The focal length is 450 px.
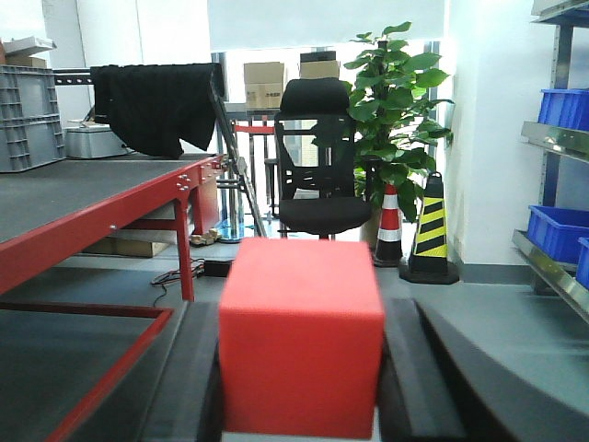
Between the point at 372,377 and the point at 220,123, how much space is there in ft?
7.593

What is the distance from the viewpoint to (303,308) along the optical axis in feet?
0.279

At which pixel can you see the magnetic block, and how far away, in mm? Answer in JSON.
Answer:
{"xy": [302, 342], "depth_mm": 87}

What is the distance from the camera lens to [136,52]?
351.5 cm

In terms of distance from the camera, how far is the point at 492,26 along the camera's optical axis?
7.529 ft

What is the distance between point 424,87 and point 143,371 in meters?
3.143

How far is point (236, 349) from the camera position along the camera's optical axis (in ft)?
0.284

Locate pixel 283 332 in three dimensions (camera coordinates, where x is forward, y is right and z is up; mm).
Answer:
(86, -2, -24)

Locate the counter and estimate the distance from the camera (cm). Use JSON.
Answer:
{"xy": [92, 221], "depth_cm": 131.5}

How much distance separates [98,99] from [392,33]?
191.2 cm

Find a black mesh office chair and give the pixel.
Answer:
(317, 166)

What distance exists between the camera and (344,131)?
2.822m

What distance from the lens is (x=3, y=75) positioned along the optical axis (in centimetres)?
184.8

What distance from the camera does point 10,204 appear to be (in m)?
1.375

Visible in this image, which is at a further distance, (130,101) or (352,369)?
(130,101)

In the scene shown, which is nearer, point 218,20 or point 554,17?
point 554,17

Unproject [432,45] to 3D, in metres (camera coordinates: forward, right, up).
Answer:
(3.197, 0.956, 1.118)

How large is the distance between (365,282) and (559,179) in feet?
8.495

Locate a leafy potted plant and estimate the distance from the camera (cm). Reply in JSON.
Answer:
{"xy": [395, 102], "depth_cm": 276.4}

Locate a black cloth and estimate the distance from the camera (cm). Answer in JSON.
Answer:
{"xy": [152, 106], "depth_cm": 220.2}

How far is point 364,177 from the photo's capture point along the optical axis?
9.943 feet

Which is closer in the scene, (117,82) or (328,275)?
(328,275)
